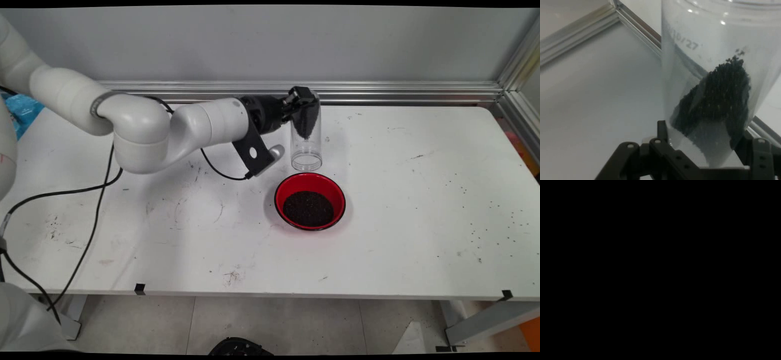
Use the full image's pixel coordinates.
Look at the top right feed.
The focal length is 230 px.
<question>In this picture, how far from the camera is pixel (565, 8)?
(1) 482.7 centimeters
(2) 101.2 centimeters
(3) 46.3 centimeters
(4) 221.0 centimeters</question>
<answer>2</answer>
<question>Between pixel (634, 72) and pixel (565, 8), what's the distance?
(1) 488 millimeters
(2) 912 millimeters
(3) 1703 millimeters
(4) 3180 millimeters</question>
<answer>1</answer>
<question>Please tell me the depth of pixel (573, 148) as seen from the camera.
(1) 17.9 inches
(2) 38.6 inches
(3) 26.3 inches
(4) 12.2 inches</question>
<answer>3</answer>
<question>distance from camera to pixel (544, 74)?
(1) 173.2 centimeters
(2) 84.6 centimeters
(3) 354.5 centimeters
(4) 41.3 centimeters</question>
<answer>2</answer>
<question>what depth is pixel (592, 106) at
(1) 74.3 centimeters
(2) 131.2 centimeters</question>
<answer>1</answer>
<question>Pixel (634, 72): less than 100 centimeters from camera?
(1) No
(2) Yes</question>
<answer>2</answer>
